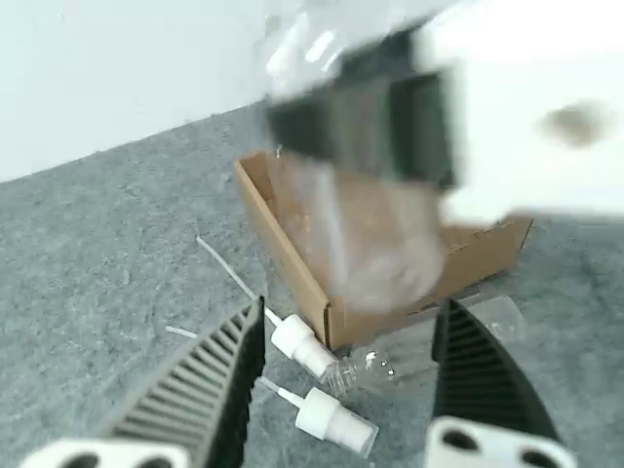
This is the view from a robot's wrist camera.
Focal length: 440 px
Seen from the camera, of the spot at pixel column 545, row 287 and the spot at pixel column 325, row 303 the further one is the spot at pixel column 545, row 287.
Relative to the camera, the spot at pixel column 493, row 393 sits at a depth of 84 mm.
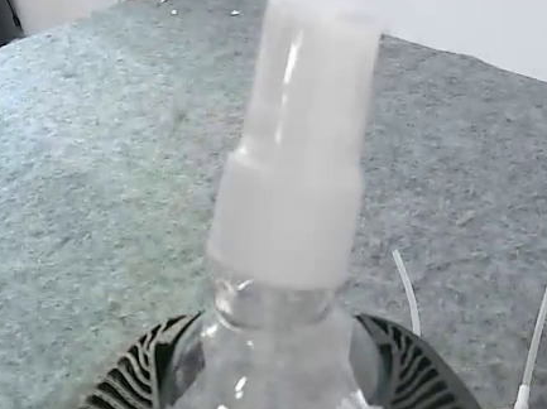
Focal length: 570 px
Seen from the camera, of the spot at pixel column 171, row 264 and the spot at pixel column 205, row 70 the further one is the spot at pixel column 205, row 70.
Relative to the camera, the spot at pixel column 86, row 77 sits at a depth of 571 mm.
